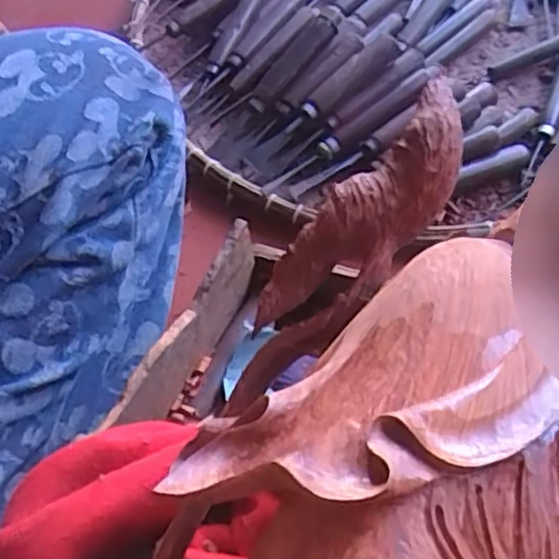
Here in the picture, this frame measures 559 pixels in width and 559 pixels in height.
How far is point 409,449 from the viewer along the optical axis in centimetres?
16.1

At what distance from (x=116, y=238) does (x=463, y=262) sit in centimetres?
25.1

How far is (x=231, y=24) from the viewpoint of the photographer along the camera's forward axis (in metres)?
0.640

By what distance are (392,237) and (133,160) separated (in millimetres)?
204

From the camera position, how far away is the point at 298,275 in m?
0.244

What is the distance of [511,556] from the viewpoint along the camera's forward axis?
0.522ft

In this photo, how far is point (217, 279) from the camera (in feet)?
1.371

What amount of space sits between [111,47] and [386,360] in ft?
1.008

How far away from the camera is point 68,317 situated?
1.314ft

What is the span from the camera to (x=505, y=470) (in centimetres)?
16.6

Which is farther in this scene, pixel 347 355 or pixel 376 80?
pixel 376 80

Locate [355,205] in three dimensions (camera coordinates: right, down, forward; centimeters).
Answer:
(2.6, -2.5, 23.3)

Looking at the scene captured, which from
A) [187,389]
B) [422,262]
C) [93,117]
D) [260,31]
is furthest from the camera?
[260,31]

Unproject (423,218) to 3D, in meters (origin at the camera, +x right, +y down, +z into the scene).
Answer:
(0.050, -0.021, 0.237)

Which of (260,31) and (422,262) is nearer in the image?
(422,262)

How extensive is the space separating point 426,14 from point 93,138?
40.1cm

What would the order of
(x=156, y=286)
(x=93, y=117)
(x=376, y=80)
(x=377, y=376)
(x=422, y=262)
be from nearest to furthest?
(x=377, y=376) → (x=422, y=262) → (x=93, y=117) → (x=156, y=286) → (x=376, y=80)

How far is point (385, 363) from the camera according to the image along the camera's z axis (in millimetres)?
181

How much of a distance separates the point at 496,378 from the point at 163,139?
0.916 feet

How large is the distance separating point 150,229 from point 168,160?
1.69 inches

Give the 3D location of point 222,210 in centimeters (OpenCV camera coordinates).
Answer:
(-4.6, -5.7, 56.6)

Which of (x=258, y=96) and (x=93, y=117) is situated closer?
(x=93, y=117)

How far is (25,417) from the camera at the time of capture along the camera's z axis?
15.94 inches
